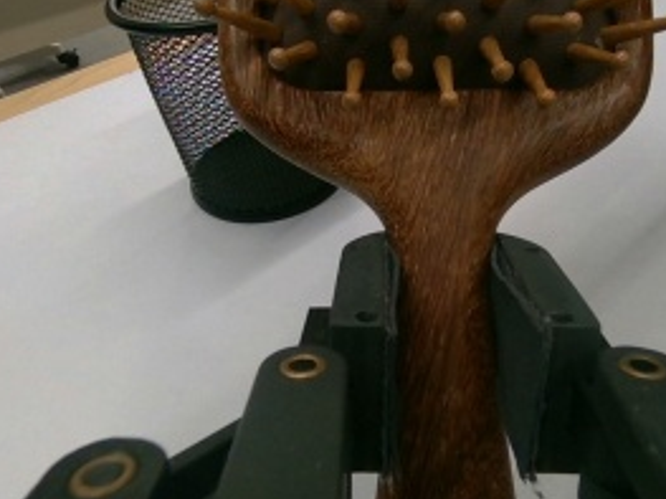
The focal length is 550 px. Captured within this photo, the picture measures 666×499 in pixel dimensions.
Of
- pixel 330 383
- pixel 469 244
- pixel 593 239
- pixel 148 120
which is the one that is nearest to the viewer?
pixel 330 383

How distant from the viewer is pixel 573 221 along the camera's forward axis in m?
0.236

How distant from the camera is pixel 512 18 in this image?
3.18 inches

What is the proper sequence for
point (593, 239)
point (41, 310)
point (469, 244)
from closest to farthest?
point (469, 244)
point (593, 239)
point (41, 310)

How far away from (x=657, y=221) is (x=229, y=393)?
192mm

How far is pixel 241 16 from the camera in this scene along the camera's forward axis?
0.270 ft

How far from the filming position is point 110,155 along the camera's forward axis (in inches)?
13.22

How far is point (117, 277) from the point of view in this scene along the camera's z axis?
0.255 meters

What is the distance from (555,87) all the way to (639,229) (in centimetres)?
17.5

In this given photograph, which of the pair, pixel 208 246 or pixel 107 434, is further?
pixel 208 246

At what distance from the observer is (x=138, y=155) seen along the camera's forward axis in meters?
0.332

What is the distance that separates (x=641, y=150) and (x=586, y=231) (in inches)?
2.86

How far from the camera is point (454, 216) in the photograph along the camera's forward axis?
0.081 m

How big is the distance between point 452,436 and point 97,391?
0.172 metres

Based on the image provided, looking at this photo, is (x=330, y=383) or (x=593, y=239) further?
(x=593, y=239)

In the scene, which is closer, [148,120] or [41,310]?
[41,310]

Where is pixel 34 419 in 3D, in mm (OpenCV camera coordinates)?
(-106, 60, 206)

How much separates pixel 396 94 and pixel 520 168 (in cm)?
2.2

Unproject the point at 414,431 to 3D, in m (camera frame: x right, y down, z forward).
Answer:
(0.012, 0.026, 0.076)

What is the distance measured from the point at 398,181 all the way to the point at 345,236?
0.563ft

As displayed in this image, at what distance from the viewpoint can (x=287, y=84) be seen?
8.5 centimetres

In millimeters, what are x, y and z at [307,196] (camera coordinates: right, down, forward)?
(-11, -26, 268)

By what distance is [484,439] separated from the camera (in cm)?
7.6
